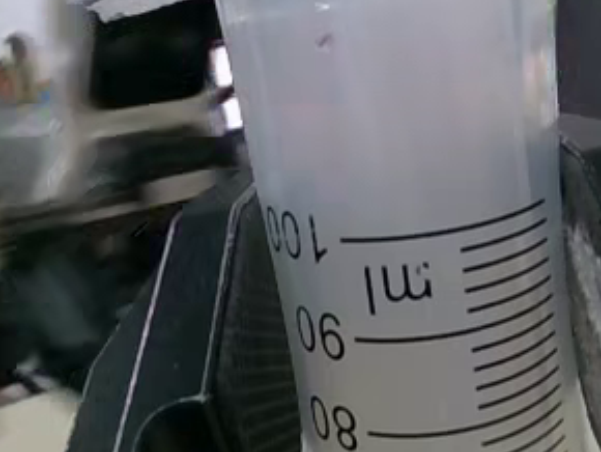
Q1. Distance of point (x=237, y=67) from the lens?
A1. 8.1 centimeters

Q2. Depth to point (x=224, y=359), please.
A2. 6.8 centimeters

Q3. Estimate the distance between the camera and point (x=247, y=237).
A3. 8.4 centimeters

Q4. Estimate the camera's range to point (x=189, y=316).
A4. 7.2 centimeters

Q5. Taking depth into account, what's the distance between point (x=320, y=442) and point (x=189, y=316)?
A5. 2.6 centimeters

Q6. What depth does the camera see point (x=320, y=442) at?
A6. 9.0 centimeters

Q7. Looking at this photo, what's the depth of point (x=450, y=355)?
A7. 8.1 centimeters

